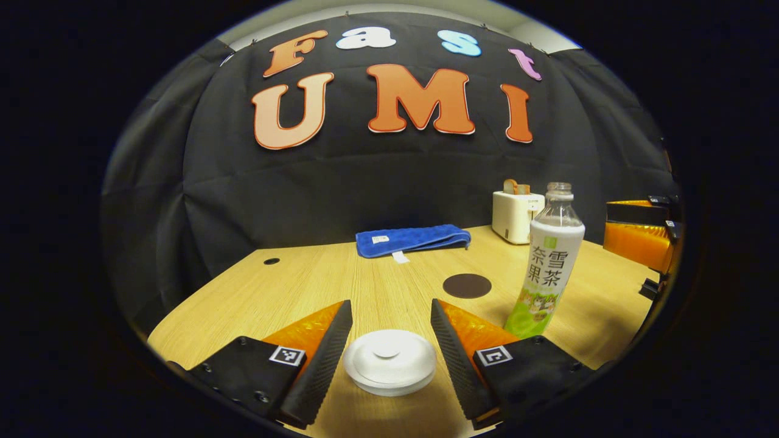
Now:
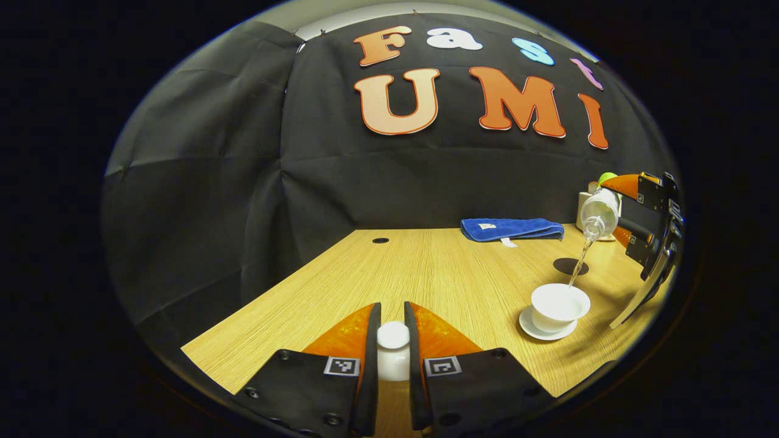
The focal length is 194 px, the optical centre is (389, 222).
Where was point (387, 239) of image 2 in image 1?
[278, 260]
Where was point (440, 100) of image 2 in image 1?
[328, 106]
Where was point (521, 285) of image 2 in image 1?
[387, 315]
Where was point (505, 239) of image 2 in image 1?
[397, 254]
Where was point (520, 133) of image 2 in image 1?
[418, 133]
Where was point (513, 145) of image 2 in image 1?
[408, 148]
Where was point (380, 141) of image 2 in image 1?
[270, 156]
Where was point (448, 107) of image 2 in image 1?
[338, 113]
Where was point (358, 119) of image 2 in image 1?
[251, 135]
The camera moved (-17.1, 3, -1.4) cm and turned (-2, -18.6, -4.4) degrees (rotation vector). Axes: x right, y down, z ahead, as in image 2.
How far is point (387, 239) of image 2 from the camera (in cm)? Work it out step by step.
Match in image 1: (278, 260)
Lens distortion: too large to triangulate
Depth by eye ≈ 64.8 cm
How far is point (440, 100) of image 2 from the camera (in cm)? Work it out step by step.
Match in image 1: (328, 106)
Lens distortion: too large to triangulate
Depth by eye ≈ 53.4 cm
